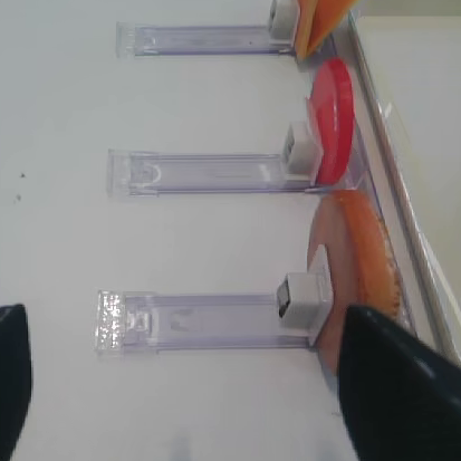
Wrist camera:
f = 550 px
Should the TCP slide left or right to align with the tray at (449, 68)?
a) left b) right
b
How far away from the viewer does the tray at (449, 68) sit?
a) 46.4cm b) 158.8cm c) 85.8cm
a
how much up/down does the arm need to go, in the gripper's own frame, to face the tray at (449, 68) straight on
0.4cm up
